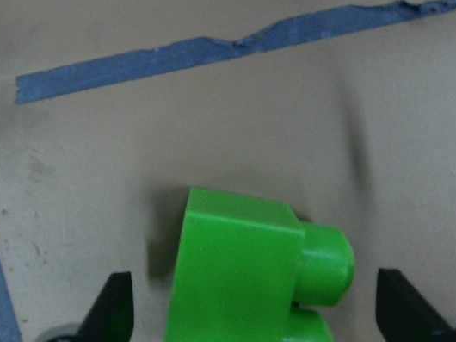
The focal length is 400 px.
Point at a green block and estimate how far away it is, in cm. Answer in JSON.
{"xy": [247, 274], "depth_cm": 12.1}
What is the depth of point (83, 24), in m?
0.146
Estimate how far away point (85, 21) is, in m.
0.146
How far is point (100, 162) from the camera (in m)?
0.152
